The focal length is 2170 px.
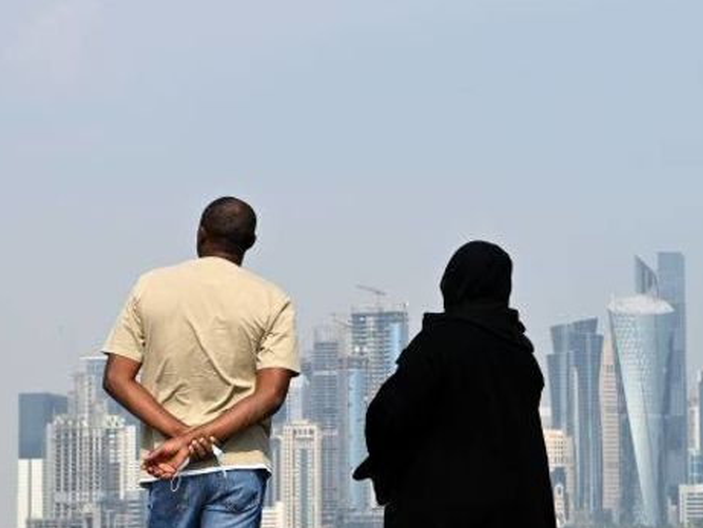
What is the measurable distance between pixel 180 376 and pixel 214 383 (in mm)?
123

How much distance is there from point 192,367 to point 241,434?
0.99ft

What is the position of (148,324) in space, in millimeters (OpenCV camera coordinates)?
(-727, 217, 7841)

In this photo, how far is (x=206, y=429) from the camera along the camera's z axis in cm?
762

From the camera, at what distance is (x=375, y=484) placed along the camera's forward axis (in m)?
7.76

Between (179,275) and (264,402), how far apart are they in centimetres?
57

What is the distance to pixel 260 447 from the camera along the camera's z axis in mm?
7783

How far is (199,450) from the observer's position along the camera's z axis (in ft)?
25.0

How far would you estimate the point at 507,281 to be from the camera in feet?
25.9

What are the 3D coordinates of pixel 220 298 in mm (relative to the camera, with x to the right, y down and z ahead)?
(-466, 123, 7768)

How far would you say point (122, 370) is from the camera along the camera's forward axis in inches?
310

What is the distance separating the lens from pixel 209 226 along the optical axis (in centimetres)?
795

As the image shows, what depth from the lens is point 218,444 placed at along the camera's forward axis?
7.67 metres

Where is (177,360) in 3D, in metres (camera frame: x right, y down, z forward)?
(-0.62, 0.35, 7.77)

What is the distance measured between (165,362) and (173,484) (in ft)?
1.44

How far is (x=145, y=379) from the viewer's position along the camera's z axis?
782 cm
